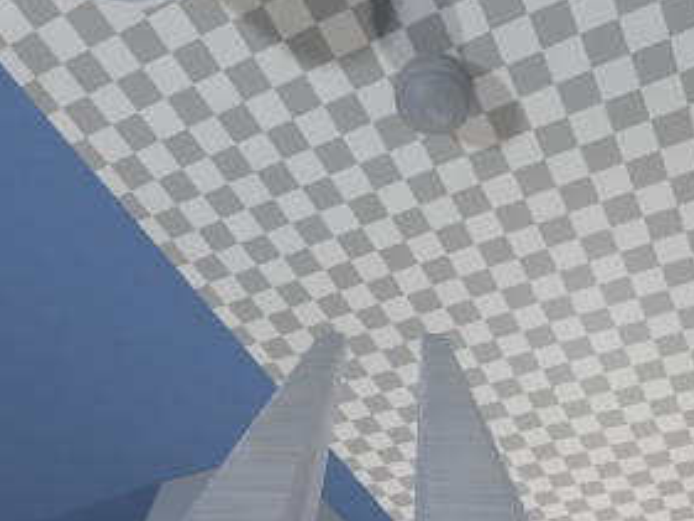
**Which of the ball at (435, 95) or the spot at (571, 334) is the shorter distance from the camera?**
the ball at (435, 95)

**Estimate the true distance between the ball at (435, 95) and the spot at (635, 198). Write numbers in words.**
one hundred forty-eight millimetres

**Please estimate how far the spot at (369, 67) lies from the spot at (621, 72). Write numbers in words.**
one hundred thirty-five millimetres

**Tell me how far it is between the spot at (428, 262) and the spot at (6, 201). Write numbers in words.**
one thousand one hundred thirty-three millimetres

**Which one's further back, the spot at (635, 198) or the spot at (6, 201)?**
the spot at (6, 201)

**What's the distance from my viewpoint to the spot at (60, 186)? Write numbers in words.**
one thousand two hundred eighty-four millimetres

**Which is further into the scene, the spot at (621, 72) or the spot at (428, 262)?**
the spot at (428, 262)

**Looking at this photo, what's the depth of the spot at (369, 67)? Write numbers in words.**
three hundred fifty-eight millimetres

